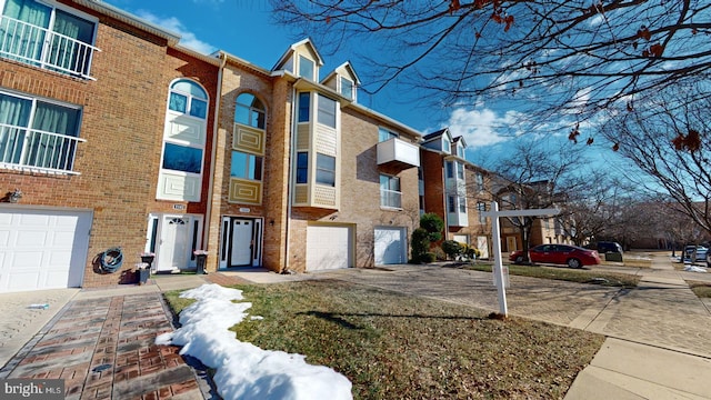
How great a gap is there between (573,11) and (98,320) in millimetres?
8127

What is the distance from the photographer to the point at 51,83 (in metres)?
7.41

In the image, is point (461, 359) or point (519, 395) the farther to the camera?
point (461, 359)

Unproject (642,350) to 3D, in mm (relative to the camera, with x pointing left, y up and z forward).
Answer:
(-4148, -2174, 3779)

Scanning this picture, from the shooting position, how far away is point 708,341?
422 centimetres

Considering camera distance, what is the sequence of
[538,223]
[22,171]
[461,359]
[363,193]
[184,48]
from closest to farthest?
[461,359], [22,171], [184,48], [363,193], [538,223]

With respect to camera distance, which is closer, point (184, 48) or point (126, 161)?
point (126, 161)

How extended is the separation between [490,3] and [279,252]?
10806 mm

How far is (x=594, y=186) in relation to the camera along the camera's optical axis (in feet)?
55.0

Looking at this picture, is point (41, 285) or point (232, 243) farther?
point (232, 243)

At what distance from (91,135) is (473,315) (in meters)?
11.4

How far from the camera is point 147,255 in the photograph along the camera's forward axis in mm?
8336

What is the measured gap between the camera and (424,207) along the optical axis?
861 inches

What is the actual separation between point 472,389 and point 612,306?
21.7 ft

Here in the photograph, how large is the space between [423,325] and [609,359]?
247cm

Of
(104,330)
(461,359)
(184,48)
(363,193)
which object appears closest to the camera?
(461,359)

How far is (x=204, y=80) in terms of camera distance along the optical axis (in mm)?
11477

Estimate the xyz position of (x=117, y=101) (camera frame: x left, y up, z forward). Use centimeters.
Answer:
(754, 311, 827)

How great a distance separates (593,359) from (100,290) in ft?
34.9

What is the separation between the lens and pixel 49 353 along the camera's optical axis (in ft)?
11.0

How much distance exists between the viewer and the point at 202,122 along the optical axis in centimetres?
1134

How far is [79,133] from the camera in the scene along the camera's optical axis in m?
7.60

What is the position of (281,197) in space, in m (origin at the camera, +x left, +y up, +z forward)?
(3.32, 0.12, 11.76)
